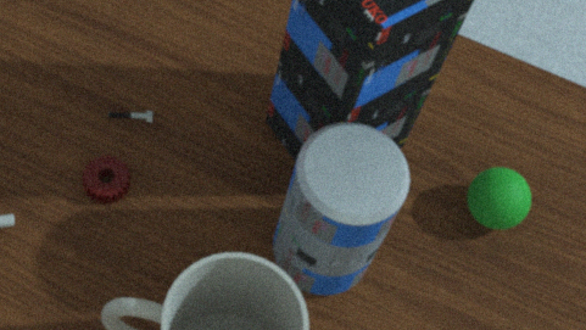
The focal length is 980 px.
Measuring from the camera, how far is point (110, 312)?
55.3 cm

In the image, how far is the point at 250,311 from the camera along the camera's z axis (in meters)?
0.621

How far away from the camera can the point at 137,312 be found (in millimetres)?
543

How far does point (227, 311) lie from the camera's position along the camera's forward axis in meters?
0.631

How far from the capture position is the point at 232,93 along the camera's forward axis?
2.353 feet

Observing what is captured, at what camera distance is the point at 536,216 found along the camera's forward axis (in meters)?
0.704

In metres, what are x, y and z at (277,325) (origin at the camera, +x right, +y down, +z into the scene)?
(-0.010, 0.099, 0.605)

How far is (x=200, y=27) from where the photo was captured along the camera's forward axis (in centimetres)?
74.1

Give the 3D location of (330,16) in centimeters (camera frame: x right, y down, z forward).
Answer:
(2.1, -8.4, 55.0)

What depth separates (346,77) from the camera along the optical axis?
22.41 inches

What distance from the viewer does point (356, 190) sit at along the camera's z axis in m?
0.555
